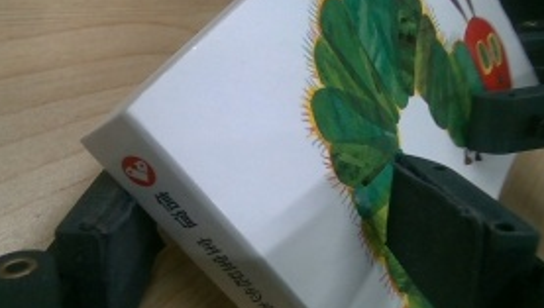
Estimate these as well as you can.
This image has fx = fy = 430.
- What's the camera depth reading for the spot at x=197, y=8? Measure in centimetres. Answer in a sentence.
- The camera is separated from the spot at x=197, y=8 by 17.6 cm.
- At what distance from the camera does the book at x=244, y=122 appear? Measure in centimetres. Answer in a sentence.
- The distance from the camera to the book at x=244, y=122 comes out to 7.7 cm.
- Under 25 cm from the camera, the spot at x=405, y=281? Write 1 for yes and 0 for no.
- 1
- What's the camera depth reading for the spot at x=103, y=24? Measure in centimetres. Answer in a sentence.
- The camera is separated from the spot at x=103, y=24 by 13.7 cm.
